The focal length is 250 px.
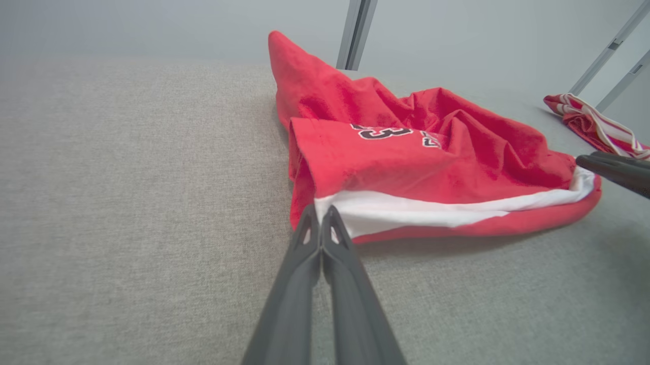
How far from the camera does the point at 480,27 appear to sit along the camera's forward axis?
2.283ft

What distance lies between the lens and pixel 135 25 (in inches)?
18.86

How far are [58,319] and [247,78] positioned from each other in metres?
0.263

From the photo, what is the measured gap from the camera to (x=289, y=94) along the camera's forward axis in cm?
17.4

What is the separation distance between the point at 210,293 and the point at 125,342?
3.8cm

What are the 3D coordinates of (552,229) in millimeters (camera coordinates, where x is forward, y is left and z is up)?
(203, -193, -45)

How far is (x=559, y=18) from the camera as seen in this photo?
735mm

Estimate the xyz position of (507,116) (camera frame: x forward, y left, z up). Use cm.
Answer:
(35.7, -26.8, 8.8)

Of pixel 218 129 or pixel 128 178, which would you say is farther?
pixel 218 129

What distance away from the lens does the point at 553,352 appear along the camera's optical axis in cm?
14.0

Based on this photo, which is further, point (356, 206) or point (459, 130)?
point (459, 130)

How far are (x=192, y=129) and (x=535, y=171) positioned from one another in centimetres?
28.0

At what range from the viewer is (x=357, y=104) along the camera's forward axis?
0.567ft

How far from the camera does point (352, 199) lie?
0.114 meters

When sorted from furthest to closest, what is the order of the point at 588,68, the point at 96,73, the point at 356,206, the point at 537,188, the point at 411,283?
the point at 588,68 → the point at 96,73 → the point at 537,188 → the point at 411,283 → the point at 356,206

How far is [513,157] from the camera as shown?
0.198 metres

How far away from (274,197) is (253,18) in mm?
524

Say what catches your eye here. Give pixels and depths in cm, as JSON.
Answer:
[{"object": "white hem", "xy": [405, 211], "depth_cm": 12.8}]
